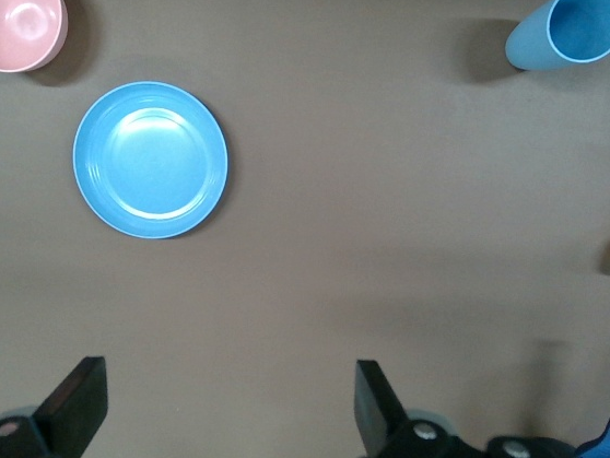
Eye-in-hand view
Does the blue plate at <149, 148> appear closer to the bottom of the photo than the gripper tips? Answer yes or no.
no

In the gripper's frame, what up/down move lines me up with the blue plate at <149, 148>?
up 10.2 centimetres

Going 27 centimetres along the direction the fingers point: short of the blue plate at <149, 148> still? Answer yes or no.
yes

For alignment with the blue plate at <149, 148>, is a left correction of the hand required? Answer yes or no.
yes

